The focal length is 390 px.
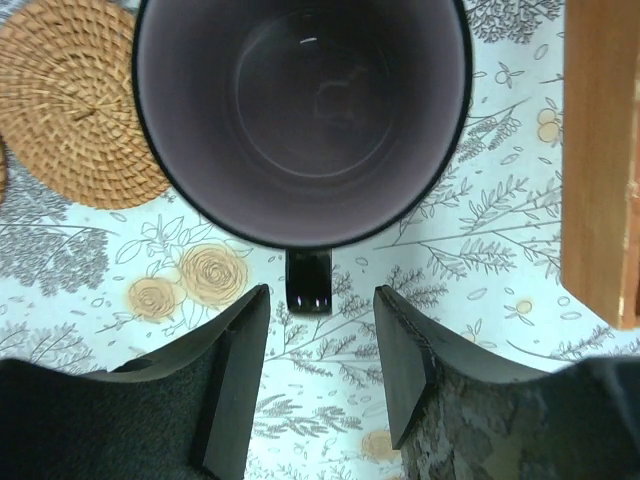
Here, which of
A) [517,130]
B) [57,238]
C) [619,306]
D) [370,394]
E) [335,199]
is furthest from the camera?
[370,394]

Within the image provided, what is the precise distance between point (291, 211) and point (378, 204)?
2.8cm

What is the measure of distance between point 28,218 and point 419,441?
0.231 m

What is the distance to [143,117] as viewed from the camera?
104 mm

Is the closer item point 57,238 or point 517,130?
point 517,130

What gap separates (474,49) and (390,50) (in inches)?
2.09

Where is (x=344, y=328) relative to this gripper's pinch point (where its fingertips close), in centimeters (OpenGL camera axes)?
(1.3, -3.1, -8.2)

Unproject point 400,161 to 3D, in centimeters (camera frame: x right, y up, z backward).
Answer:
(2.6, 2.8, -13.1)

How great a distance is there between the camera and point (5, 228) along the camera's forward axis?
0.706ft

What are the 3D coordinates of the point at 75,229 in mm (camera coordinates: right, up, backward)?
(-137, 8, -214)

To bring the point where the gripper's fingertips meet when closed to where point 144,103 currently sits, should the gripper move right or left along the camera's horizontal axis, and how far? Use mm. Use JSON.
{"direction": "left", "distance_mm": 47}

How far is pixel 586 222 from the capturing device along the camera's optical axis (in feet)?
0.606

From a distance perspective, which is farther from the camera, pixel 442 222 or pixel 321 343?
pixel 321 343

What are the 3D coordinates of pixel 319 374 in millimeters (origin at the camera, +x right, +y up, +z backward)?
(-3, -81, -243)

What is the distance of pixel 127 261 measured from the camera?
0.220 m

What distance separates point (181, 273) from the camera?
22.2 centimetres

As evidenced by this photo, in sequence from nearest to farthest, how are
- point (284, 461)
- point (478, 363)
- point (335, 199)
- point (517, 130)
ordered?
point (478, 363) < point (335, 199) < point (517, 130) < point (284, 461)

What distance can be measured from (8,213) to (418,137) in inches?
8.75

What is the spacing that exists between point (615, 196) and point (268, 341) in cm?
18.9

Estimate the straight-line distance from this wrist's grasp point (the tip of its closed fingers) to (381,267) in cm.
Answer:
7.6

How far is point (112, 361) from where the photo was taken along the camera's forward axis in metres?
0.243

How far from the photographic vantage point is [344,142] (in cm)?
18.2

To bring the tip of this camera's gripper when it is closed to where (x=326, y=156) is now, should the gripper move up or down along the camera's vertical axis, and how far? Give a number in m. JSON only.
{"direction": "up", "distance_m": 0.060}

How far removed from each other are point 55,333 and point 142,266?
0.077m

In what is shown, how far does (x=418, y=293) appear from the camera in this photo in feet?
0.730

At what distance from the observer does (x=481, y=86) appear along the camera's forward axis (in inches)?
7.32

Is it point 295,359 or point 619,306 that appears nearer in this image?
point 619,306
